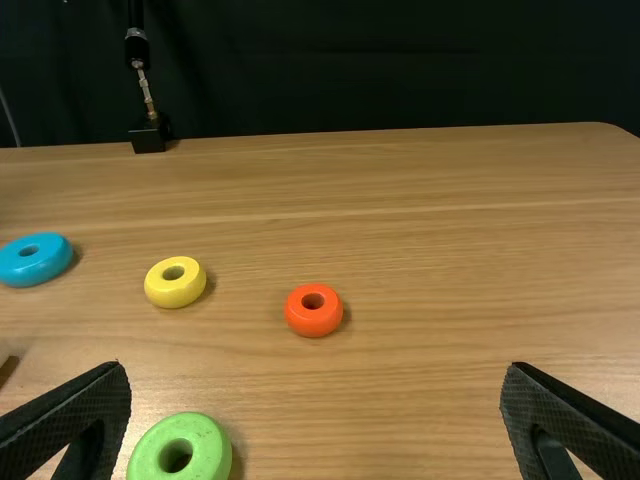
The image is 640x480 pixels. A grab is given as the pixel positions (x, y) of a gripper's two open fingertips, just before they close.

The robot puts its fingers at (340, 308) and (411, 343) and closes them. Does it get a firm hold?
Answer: No

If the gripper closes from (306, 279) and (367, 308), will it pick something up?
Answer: No

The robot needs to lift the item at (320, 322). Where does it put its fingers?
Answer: [[271, 319], [357, 314]]

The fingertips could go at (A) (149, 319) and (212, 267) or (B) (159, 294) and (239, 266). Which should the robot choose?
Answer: A

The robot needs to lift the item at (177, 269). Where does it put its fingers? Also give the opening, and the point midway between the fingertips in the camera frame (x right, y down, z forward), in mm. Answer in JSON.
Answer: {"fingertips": [[135, 303], [218, 274]], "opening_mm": 70, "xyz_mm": [-113, 39, 325]}

